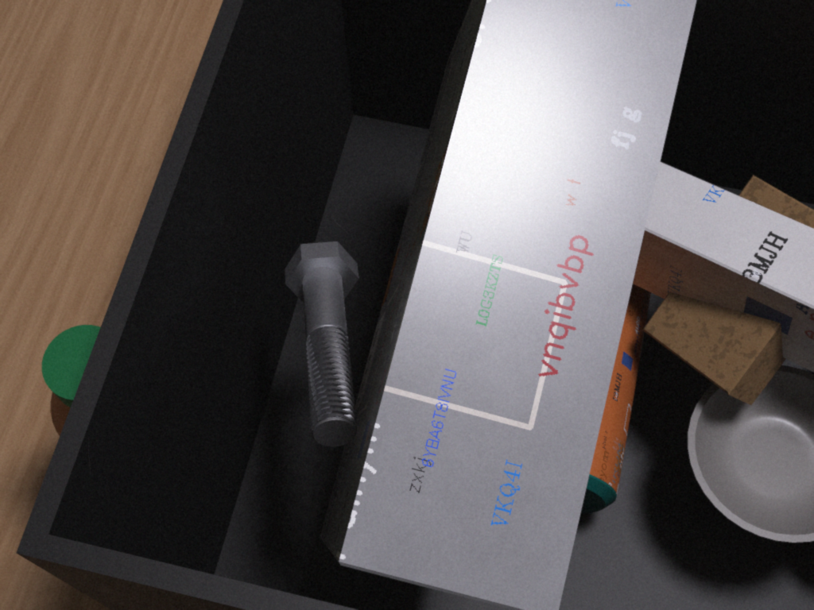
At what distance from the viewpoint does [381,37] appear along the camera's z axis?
1.814ft

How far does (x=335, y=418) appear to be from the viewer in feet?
1.26

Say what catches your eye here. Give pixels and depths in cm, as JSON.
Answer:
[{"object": "bowl", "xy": [759, 456], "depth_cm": 48.7}]

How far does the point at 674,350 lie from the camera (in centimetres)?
47.7

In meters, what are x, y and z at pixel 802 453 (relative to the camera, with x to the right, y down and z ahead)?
(0.171, 0.064, 0.488)

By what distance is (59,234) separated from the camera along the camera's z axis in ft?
1.97

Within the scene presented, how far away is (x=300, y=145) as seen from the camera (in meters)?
0.51

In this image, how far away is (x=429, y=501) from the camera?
0.30 metres

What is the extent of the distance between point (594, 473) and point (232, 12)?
24.0cm

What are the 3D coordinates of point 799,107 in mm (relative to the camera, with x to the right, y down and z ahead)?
(182, -92, 526)

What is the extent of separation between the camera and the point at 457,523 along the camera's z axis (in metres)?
0.30

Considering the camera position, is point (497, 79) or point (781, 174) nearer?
point (497, 79)

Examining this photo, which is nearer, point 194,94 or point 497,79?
point 497,79

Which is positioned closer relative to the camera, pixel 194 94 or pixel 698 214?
pixel 194 94

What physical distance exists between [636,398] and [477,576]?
0.27 meters

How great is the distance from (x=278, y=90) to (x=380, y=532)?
0.717ft

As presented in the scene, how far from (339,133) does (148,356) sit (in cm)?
25.9

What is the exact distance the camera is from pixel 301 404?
0.56 metres
